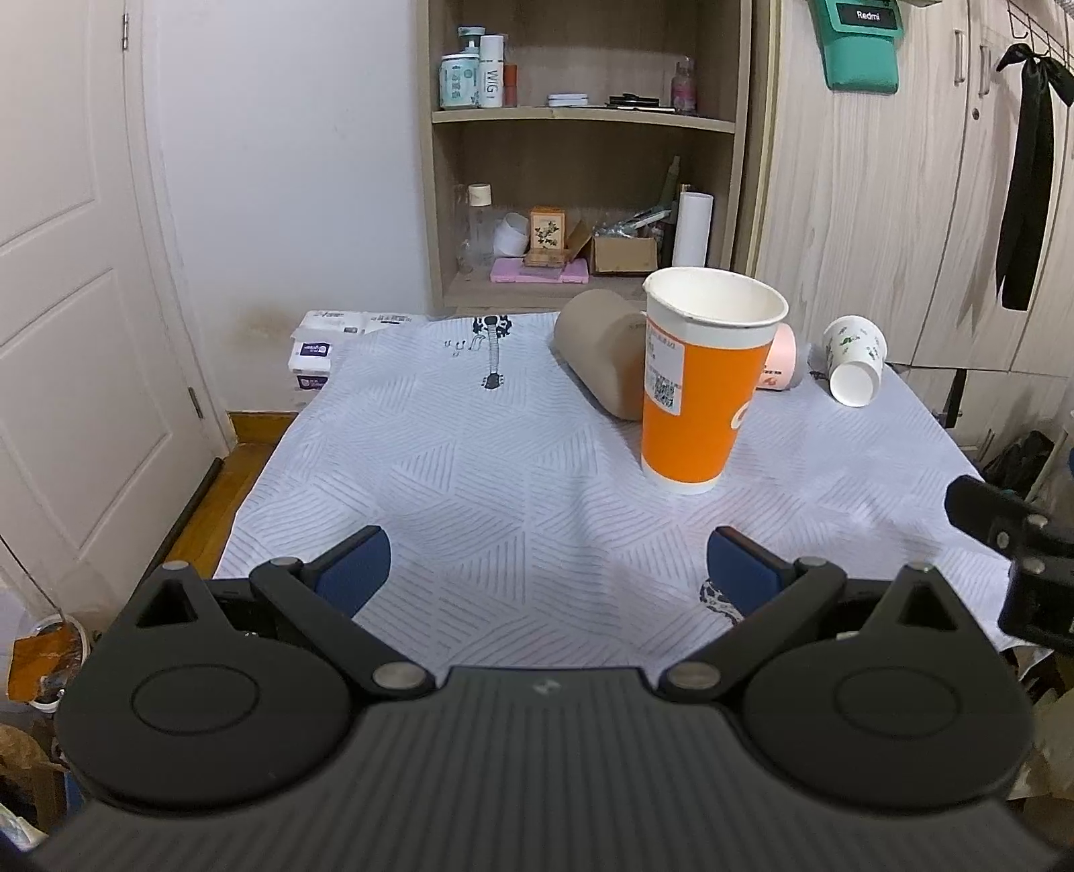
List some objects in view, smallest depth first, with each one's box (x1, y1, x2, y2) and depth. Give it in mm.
1. orange paper cup: [642, 267, 788, 494]; 246 mm
2. pink cup: [758, 323, 797, 390]; 404 mm
3. white paper roll: [673, 192, 714, 267]; 777 mm
4. clear glass bottle: [671, 57, 697, 115]; 801 mm
5. cardboard box: [589, 236, 658, 274]; 865 mm
6. clear glass bottle: [467, 184, 496, 269]; 879 mm
7. cardboard box: [530, 207, 569, 250]; 915 mm

